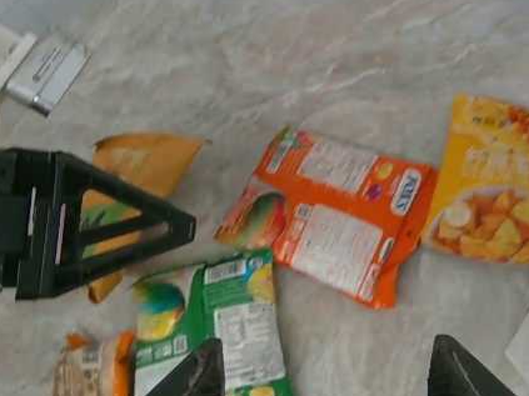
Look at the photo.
Which way should the wrist camera pan, right or left, to bring the orange-yellow packet located at (519,176) to the middle of the image?
right
To put a marker next to the orange-yellow packet located at (519,176) on the side nearest the green packet located at (216,299), should it go on the left or right of the orange-yellow packet located at (519,176) in the photo?
left
